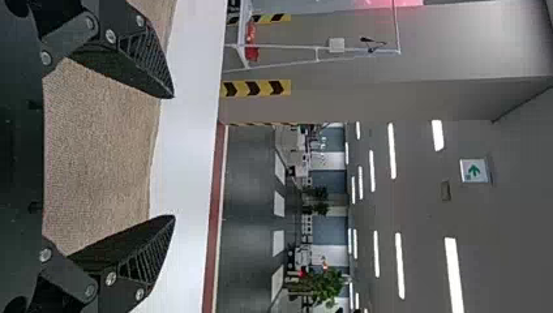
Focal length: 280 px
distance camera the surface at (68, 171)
The depth is 21.0 cm.
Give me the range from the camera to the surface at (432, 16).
Looks like 217.6 cm.
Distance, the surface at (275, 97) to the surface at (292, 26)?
They're about 59.9 cm apart.
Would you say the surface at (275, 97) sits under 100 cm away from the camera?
No.
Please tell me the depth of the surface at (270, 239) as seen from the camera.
Its depth is about 604.4 cm.
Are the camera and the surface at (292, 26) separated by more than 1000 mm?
Yes.
